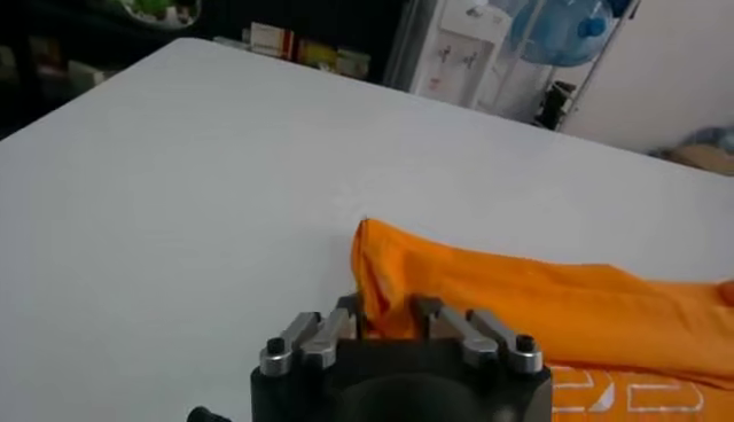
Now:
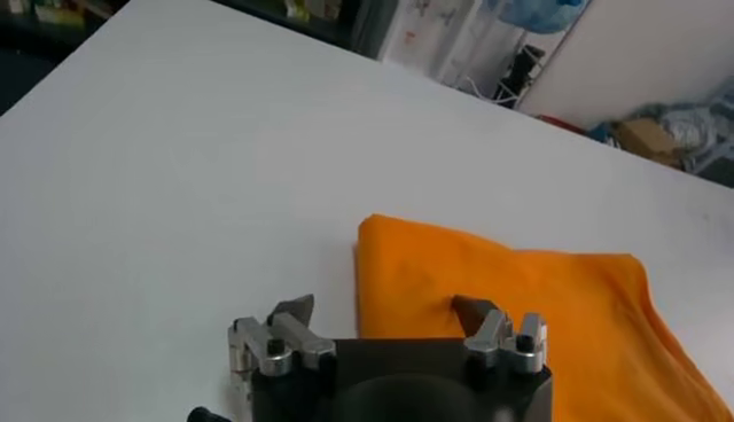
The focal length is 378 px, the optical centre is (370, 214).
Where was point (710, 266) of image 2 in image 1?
out of view
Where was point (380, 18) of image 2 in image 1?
[405, 69]
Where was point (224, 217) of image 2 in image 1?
[206, 188]
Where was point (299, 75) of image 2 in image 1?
[302, 92]
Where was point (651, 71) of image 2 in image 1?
[699, 95]
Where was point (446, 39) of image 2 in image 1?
[471, 81]
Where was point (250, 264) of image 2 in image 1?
[223, 223]
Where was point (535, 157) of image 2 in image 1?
[542, 158]
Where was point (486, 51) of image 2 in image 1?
[515, 91]
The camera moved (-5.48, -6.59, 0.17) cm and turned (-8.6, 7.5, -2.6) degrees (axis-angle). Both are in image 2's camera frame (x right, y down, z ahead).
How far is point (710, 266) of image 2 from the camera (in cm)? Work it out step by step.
In image 1: out of view, so can't triangulate
Estimated depth ~ 48.8 cm
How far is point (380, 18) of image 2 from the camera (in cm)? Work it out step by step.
In image 1: (405, 69)
Lens distortion: small
Corrected for the turn = (405, 69) rotated by (8.6, -7.5, 2.6) degrees = (364, 1)
Disparity in y = 1 - 18 = -17 px
Pixels from centre = 1 - 214 = -213 px
Depth = (focal length * move down - pixels from centre * move ahead) / disparity = (378 * (-6.59) - (-213) * 0.17) / (-17) = (-2491.02 - (-36.21)) / (-17) = -2454.81 / (-17) = 144.4 cm
